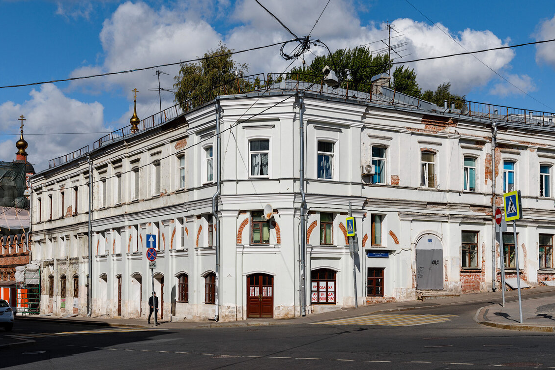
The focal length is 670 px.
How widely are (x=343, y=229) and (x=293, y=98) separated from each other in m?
6.61

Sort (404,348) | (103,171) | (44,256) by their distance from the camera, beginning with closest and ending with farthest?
(404,348)
(103,171)
(44,256)

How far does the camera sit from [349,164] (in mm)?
32205

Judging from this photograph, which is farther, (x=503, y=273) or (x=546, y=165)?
(x=546, y=165)

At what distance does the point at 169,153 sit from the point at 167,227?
4.07m

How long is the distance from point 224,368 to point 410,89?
4990 centimetres

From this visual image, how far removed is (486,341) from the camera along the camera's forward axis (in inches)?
638

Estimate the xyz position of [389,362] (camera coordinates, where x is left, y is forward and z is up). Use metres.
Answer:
(-2.11, 12.77, -3.37)

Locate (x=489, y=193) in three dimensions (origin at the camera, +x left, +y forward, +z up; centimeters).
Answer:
(-1136, 3612, -45)

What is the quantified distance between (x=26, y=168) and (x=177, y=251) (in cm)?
4880

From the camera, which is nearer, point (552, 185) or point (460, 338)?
point (460, 338)

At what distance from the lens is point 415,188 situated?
112 ft

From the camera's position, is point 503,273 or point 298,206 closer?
point 503,273

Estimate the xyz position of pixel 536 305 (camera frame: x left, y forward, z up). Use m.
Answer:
(-9.66, 25.20, -4.49)

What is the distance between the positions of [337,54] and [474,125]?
2459 cm

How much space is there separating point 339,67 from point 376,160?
25247 mm

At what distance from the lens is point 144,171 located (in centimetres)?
4015

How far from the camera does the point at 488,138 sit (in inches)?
1429

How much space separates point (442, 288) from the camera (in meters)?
33.9

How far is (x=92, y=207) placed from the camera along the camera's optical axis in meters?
47.0

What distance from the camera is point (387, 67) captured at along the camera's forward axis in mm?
52172

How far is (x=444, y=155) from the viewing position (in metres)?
35.2

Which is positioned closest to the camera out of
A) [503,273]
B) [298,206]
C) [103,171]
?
[503,273]
